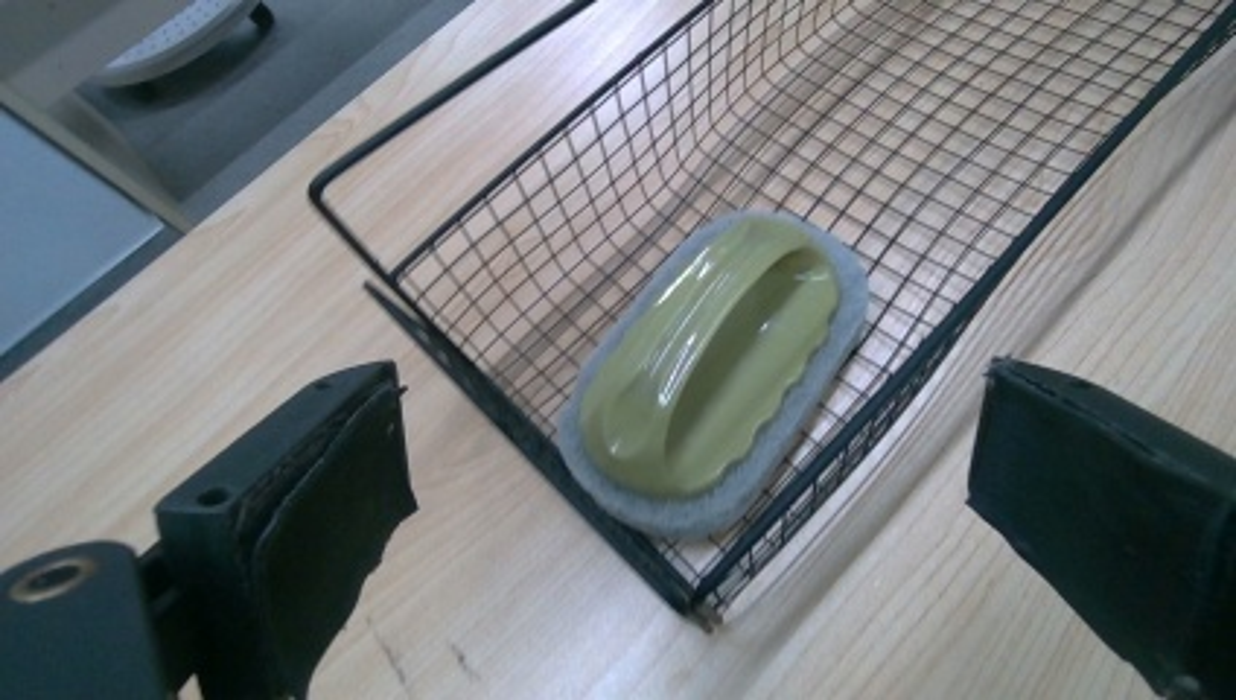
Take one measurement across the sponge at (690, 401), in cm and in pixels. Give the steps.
Actual span ~ 13.1 cm
Edges: (612, 514), (812, 228)
Apparent span = sqrt((812 - 612)**2 + (514 - 228)**2) = 349 px
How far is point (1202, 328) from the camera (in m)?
0.223
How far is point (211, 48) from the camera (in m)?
1.572
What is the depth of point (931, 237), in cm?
26.1
